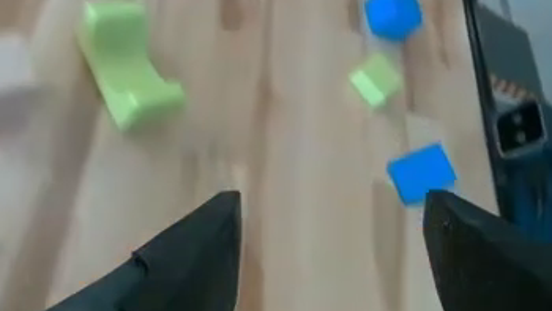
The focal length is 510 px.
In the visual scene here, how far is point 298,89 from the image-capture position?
344mm

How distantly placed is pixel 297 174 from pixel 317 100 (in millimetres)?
62

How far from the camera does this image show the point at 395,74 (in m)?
0.38

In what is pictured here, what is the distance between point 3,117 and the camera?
237 mm

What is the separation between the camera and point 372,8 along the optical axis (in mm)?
406

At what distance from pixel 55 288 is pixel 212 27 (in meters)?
0.18

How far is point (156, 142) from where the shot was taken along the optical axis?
10.77 inches

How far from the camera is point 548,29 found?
2662 millimetres

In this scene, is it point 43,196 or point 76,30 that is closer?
point 43,196

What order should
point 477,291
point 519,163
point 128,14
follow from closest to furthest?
point 477,291 → point 128,14 → point 519,163

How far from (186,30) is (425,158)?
182 millimetres

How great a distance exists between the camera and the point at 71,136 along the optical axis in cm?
25.1

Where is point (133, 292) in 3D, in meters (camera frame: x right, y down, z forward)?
(-0.018, 0.017, 0.065)

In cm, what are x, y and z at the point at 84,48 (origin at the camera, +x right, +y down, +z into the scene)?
(-10.0, -5.6, 26.8)

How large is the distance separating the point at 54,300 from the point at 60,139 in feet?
0.24

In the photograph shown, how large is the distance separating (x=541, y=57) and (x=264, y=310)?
265.9cm

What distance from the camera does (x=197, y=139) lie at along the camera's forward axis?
0.942ft

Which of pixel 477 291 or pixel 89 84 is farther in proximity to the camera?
pixel 89 84

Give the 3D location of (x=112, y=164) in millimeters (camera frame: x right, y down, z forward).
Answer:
(-81, 4, 256)

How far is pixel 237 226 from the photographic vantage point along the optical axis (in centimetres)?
9.6

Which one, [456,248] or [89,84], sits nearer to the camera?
[456,248]

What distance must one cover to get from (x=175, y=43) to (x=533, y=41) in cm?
265.3

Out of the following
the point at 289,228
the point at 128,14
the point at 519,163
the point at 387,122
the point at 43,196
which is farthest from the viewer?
the point at 519,163
